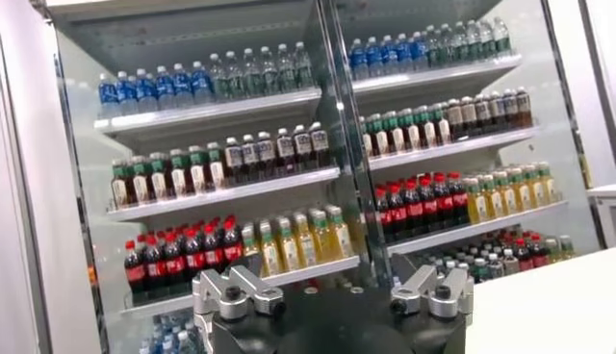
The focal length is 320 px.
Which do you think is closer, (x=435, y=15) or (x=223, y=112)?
(x=223, y=112)

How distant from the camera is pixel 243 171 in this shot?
1274 millimetres

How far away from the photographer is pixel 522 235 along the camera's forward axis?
146.9cm

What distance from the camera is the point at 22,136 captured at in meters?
1.693

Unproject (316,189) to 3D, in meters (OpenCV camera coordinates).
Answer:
(0.039, 0.034, 1.582)

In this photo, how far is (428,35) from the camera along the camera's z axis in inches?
57.60

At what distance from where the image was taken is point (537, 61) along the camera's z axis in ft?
4.627

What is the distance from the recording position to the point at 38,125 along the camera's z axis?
1.717 meters

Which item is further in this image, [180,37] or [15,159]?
[15,159]

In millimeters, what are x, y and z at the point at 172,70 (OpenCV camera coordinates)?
(-629, -517, 1466)

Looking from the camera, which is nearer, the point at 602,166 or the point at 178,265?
the point at 178,265

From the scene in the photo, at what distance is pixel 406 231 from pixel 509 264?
0.467 metres

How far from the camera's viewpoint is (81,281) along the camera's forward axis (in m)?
1.688

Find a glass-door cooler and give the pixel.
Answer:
(327, 144)

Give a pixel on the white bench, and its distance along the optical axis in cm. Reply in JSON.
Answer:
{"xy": [549, 308], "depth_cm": 44.9}

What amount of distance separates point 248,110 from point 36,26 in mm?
1426

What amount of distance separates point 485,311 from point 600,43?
2.671m

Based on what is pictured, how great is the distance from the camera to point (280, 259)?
4.088 ft

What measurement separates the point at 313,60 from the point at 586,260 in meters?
1.153
